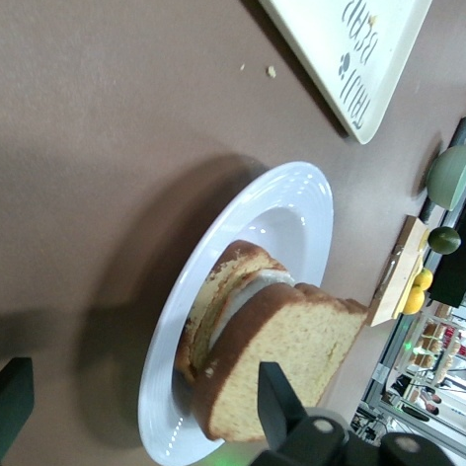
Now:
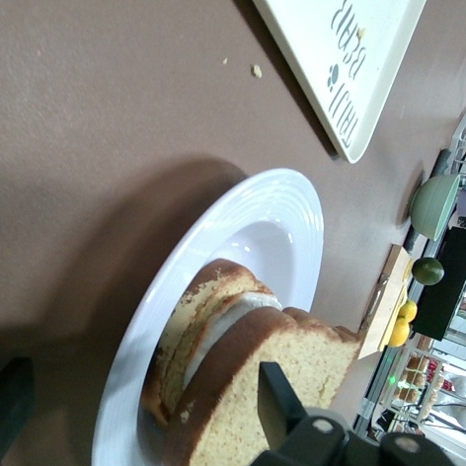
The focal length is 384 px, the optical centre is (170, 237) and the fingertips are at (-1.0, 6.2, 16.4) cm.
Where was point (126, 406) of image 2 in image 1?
[163, 369]
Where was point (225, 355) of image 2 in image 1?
[243, 324]
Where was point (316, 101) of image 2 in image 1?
[327, 91]
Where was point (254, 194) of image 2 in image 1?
[269, 186]
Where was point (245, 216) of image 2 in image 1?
[261, 205]
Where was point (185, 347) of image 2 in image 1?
[209, 317]
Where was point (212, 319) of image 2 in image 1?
[233, 293]
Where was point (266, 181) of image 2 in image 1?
[280, 174]
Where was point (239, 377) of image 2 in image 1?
[255, 342]
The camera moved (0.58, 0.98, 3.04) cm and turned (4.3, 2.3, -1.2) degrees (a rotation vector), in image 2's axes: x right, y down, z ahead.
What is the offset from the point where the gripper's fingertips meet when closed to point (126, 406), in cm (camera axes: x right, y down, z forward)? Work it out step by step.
Same point in image 1: (163, 369)
Lens distortion: small
Without the rotation = (163, 369) rotated by (-4.3, -2.3, 1.2) degrees = (144, 402)
Disparity in x = 144 - 126 = 18 px
Pixels from centre = 144 - 170 = -26 px
Depth = (focal length · move right - pixels from centre · move ahead) / disparity = (384 · 0.58 - (-26) · 3.04) / 18 = (222.72 - (-79.04)) / 18 = 301.76 / 18 = 16.8 cm
Right of the camera = (x - centre x) · depth / focal length = (126 - 170) · 16.8 / 384 = -1.9 cm
Down from the camera = (y - centre y) · depth / focal length = (406 - 237) · 16.8 / 384 = 7.4 cm
Offset = (right, down, depth) - fingertips = (-1.9, 7.4, 16.8) - (-1.0, 6.2, 16.4) = (-0.9, 1.2, 0.4) cm
Would the fingertips close on that exact spot? maybe
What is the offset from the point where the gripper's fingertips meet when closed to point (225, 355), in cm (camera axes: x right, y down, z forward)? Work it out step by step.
Same point in image 1: (243, 324)
Lens distortion: small
Without the rotation = (243, 324) rotated by (-4.3, -2.3, 1.2) degrees = (226, 356)
Disparity in x = 226 - 225 = 1 px, too small to triangulate
Estimated depth ≈ 18.2 cm
Right of the camera = (x - centre x) · depth / focal length = (225 - 170) · 18.2 / 384 = 2.6 cm
Down from the camera = (y - centre y) · depth / focal length = (355 - 237) · 18.2 / 384 = 5.6 cm
Offset = (right, down, depth) - fingertips = (2.6, 5.6, 18.2) - (-1.0, 6.2, 16.4) = (3.6, -0.6, 1.8) cm
Would the fingertips close on that exact spot? no
